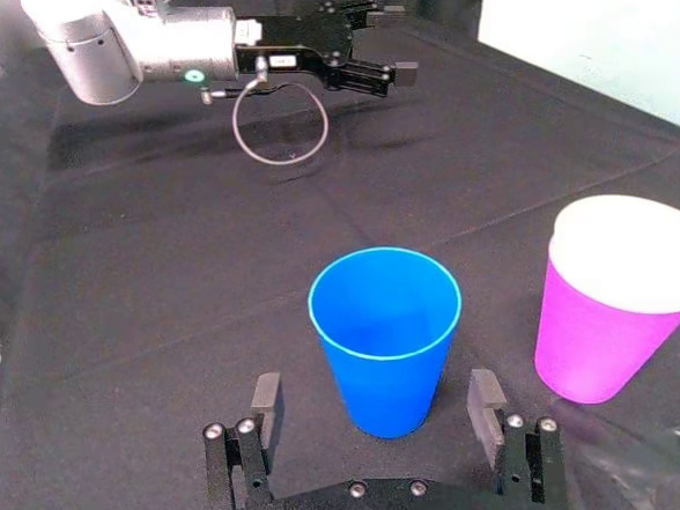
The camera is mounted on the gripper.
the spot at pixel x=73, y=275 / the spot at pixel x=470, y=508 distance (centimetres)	33
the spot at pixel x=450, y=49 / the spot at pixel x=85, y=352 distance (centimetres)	61
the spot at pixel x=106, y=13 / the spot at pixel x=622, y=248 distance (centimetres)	38
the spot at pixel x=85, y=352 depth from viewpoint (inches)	11
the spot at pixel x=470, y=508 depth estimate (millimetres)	114
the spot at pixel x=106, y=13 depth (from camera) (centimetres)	35
